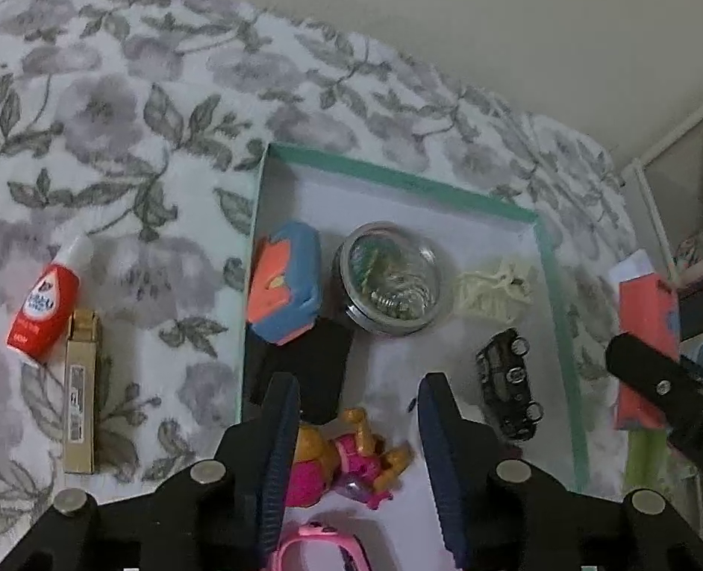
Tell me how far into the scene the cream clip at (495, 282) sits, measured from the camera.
292 mm.

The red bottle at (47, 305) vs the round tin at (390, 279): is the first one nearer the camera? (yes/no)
Yes.

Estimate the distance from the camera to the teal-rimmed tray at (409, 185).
321 mm.

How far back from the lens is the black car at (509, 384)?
272 mm.

